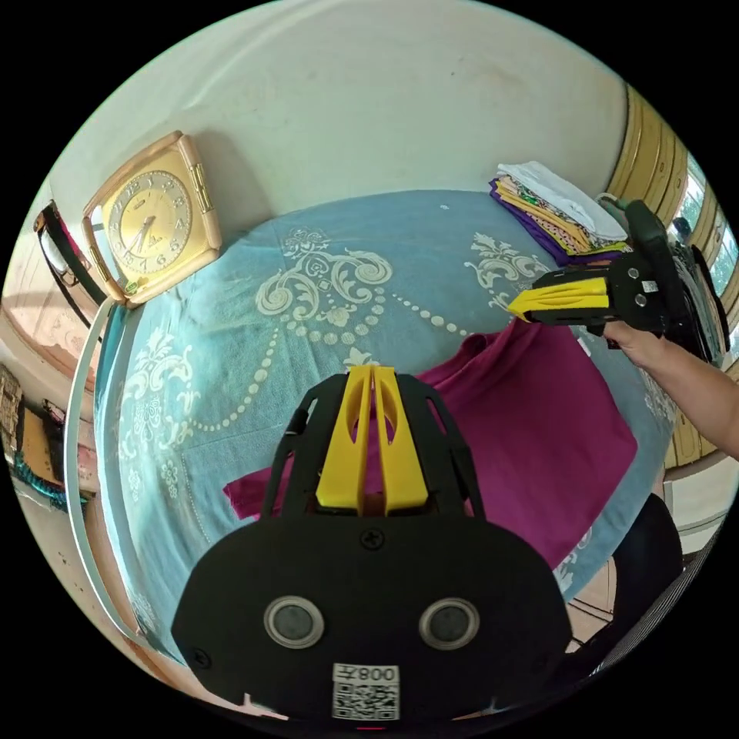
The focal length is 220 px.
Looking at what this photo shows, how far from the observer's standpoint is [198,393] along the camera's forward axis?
0.309 m

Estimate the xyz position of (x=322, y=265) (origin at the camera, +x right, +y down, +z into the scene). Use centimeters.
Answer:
(-11.1, -23.6, 42.4)

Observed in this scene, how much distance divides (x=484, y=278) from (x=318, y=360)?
385 millimetres

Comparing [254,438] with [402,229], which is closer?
[254,438]

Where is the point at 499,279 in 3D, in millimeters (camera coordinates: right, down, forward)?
(279, -212, 405)

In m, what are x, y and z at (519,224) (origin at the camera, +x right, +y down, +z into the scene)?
(0.498, -0.516, 0.527)

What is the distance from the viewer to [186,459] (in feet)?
0.855

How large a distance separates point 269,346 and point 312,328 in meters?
0.082

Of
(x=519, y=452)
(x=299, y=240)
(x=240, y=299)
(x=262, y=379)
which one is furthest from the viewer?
(x=299, y=240)

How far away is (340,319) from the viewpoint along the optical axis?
365 mm

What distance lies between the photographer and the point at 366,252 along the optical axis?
43.8 cm

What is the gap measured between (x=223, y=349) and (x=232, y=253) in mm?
338

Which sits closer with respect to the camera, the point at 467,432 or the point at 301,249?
the point at 467,432

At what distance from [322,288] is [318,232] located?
0.220 meters

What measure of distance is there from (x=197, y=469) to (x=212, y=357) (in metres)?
0.204

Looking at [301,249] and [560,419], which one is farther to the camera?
[301,249]

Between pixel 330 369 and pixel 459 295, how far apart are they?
27.9 centimetres

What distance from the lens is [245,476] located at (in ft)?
0.755

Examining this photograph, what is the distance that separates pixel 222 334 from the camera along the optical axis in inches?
14.11

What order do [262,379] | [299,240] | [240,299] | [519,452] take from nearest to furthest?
1. [519,452]
2. [262,379]
3. [240,299]
4. [299,240]

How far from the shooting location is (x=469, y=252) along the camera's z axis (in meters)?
0.442

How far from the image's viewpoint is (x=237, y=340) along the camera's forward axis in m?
0.353

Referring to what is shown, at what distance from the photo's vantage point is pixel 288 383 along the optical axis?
316 mm
